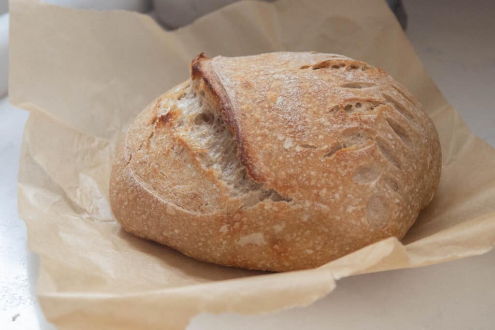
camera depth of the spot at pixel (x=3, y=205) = 646 millimetres.
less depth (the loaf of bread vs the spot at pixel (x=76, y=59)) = The loaf of bread.
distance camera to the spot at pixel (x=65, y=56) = 725 millimetres.
